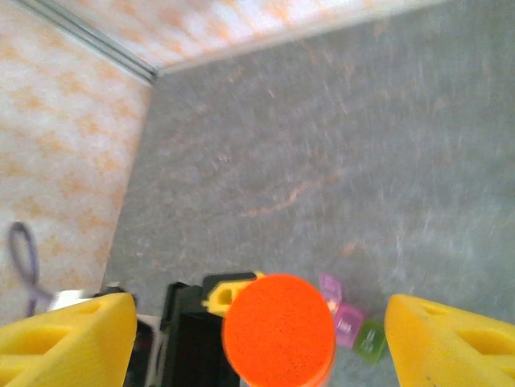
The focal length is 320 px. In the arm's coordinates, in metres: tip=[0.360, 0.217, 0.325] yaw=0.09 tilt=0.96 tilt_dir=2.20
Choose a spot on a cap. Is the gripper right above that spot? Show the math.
Cap: pixel (278, 330)
Spot straight below the gripper: (432, 301)
Error right in the image: about -0.025 m
Error up in the image: about -0.011 m
Image right, in the arm's axes = (cos(yaw), sin(yaw)) = (cos(0.09), sin(0.09)) = (0.996, 0.090)
Image up, in the arm's axes = (-sin(yaw), cos(yaw)) = (-0.090, 0.996)
Move = error right * image right + error up * image up = -0.025 * (0.996, 0.090) + (-0.011) * (-0.090, 0.996) = (-0.024, -0.013) m
Target = tip + move = (0.360, 0.217) + (-0.024, -0.013) = (0.336, 0.204) m
Length of the move = sqrt((-0.024)^2 + (-0.013)^2) = 0.027 m
Lined up (within 0.02 m)? 0.027 >= 0.02, so no
